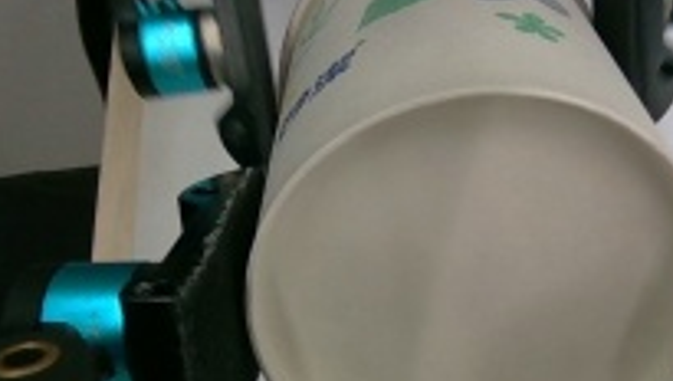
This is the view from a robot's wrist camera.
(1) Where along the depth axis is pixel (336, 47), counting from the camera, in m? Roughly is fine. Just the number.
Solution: 0.10
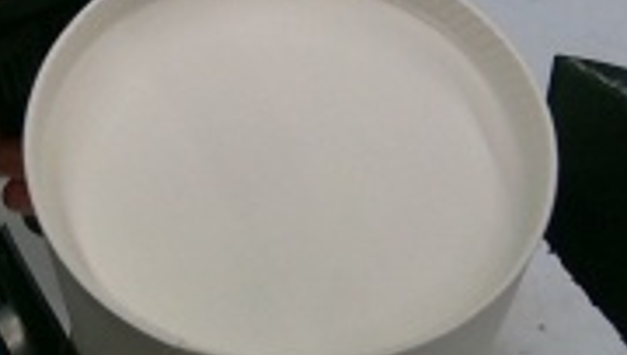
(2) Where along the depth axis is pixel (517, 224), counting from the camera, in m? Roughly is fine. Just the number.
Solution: 0.09
